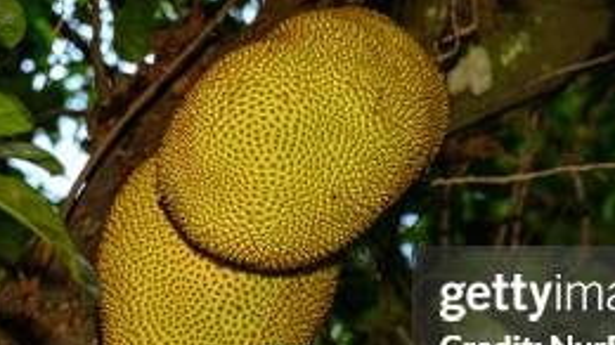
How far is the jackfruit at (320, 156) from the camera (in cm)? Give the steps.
Edges: (406, 30), (192, 246)
True size ~ 26.3 cm
Apparent size = sqrt((406 - 192)**2 + (246 - 30)**2) = 304 px
Focal length ~ 1420 px
Depth = focal length * true size / apparent size = 1420 * 26.3 / 304 = 122.8 cm
